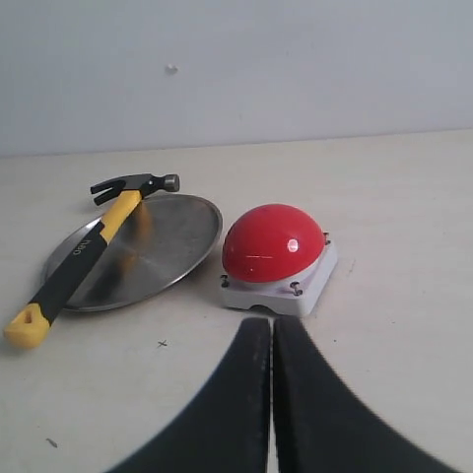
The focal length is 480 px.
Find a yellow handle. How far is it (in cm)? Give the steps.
Pixel: (26, 332)
Edges: (17, 316), (43, 340)
Apparent span = sqrt((43 - 17)^2 + (340 - 316)^2) = 35 px
True span ≈ 3.2 cm
Depth = focal length * true span / apparent span = 480 * 3.2 / 35 = 43.9 cm
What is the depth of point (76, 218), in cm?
67.0
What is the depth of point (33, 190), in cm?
79.2
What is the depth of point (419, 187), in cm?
53.0
